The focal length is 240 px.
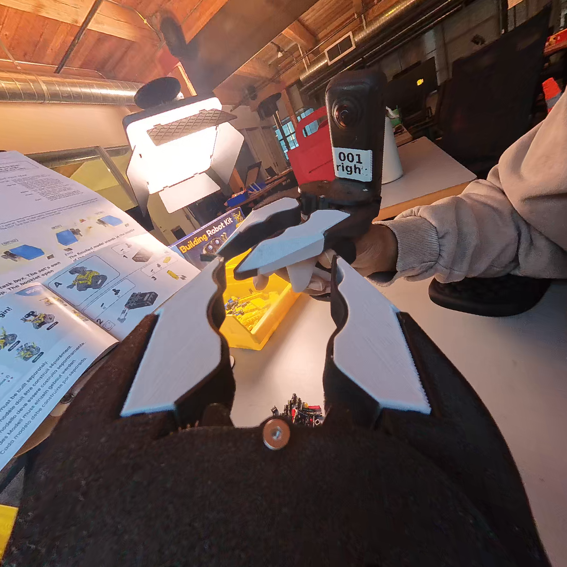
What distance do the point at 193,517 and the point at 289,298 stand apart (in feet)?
1.575

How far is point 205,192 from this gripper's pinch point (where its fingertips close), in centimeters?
68.7

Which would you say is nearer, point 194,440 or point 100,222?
point 194,440

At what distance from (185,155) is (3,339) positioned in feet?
1.758

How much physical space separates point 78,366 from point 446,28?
770.7 cm

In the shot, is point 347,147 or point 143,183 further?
point 143,183

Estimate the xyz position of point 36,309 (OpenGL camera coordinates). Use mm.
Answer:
(-294, -31, -283)

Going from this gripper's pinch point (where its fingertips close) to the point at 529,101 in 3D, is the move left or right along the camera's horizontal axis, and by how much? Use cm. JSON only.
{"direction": "right", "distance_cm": 79.4}

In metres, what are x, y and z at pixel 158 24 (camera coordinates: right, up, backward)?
(-1.759, 3.636, -3.345)

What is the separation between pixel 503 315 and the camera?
0.304 m

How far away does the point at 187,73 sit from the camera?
365.4 cm

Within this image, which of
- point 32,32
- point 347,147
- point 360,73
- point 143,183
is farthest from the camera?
point 32,32

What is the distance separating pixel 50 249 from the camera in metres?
0.352

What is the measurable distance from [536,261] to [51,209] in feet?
2.285

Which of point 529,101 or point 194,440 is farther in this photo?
point 529,101

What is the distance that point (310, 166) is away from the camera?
1.026m

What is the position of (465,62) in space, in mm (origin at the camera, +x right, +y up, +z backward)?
(741, 900, -967)

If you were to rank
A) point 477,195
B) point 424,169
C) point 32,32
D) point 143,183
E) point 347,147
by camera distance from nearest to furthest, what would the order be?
point 347,147, point 477,195, point 143,183, point 424,169, point 32,32

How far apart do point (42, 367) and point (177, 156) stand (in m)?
0.535

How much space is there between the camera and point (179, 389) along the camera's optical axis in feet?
0.213

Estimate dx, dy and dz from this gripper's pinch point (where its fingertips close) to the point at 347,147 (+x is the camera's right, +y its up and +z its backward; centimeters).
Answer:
(5.6, 10.6, -5.8)

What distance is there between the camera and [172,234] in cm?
419.5

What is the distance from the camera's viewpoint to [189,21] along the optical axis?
3246 millimetres

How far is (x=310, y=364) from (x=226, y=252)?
27.9cm

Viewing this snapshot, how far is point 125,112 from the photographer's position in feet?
13.309

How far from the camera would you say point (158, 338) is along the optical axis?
0.263 ft

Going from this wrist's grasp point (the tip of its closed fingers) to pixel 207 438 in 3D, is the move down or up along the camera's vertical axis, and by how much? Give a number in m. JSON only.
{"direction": "down", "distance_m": 0.048}
